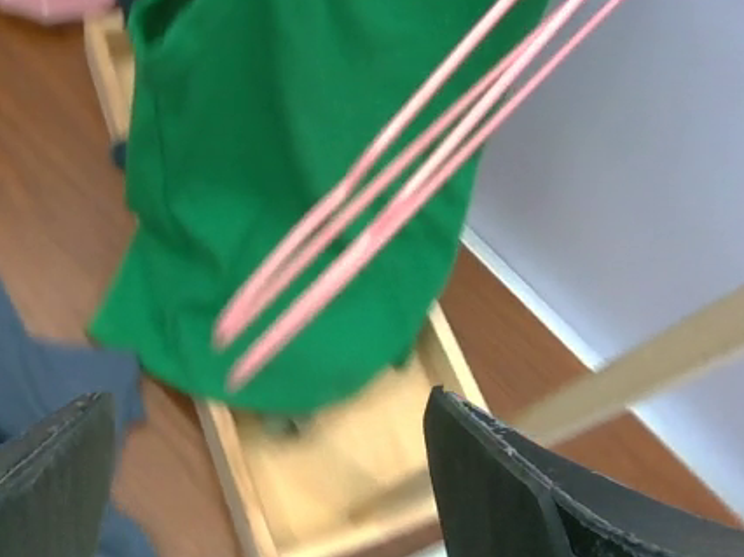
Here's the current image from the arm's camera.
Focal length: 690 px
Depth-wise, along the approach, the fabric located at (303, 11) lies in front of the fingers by 12 inches.
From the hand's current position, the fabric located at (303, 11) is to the right.
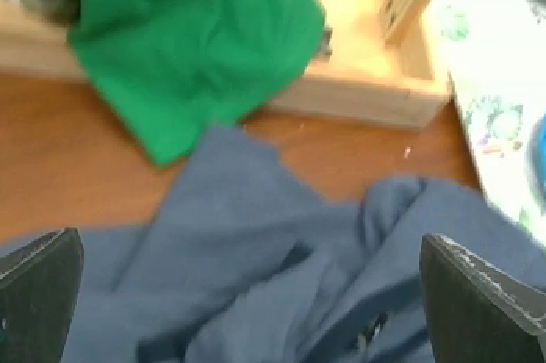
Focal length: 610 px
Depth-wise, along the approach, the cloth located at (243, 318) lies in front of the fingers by 3 inches.
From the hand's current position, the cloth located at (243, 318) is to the left.
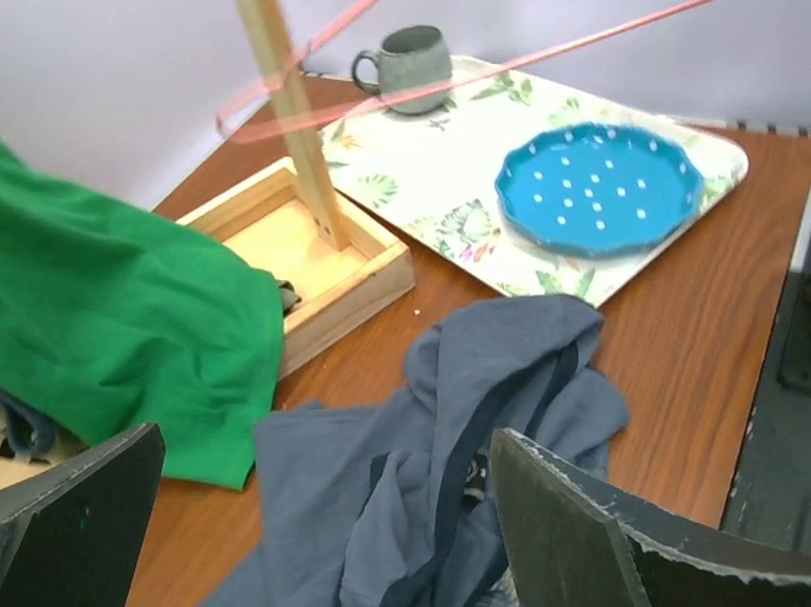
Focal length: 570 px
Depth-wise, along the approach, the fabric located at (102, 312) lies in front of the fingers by 10 inches.
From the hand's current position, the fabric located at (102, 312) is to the left.
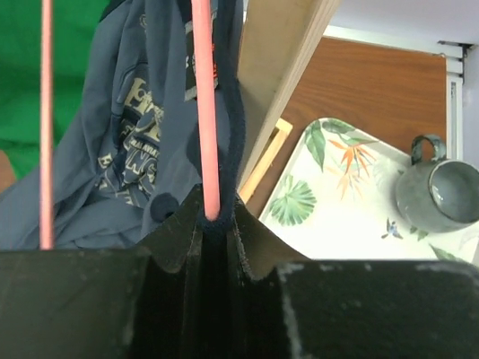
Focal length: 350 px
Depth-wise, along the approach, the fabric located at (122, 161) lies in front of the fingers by 7 inches.
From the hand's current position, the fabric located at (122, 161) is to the left.
